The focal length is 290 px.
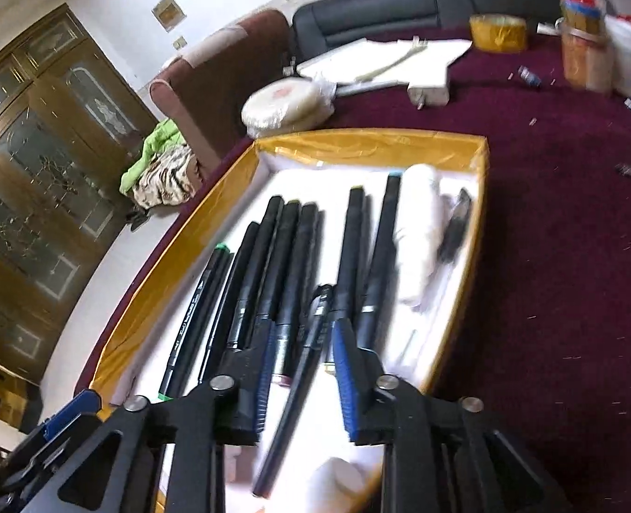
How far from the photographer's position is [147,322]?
0.219 m

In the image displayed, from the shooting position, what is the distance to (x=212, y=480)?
0.045m

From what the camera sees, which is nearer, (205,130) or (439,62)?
(439,62)

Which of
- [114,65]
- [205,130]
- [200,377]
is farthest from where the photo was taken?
[114,65]

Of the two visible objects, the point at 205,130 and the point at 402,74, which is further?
the point at 205,130

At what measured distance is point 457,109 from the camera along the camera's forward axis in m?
0.248

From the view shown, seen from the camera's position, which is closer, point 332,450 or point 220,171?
point 332,450

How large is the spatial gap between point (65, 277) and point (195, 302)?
9.834 feet

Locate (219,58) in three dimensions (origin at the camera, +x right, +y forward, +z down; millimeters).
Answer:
(-443, 1070, -943)

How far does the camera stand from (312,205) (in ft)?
0.739

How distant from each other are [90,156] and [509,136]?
322.9 centimetres

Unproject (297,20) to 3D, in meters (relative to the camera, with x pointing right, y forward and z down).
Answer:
(-0.075, 1.188, -1.305)

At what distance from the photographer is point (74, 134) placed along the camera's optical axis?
6.237 feet

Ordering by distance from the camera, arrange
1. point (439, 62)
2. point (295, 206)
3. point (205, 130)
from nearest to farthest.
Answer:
point (295, 206), point (439, 62), point (205, 130)

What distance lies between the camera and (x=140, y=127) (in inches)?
99.20

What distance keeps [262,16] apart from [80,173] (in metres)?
2.272

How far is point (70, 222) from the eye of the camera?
204.0 cm

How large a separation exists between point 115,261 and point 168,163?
1212 mm

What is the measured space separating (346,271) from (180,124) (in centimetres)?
133.1

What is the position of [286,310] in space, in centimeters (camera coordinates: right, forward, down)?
(-1.8, 17.5, 3.3)

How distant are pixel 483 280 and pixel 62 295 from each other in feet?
10.586

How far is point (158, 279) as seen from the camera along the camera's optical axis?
0.224m

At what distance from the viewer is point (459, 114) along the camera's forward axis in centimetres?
24.3
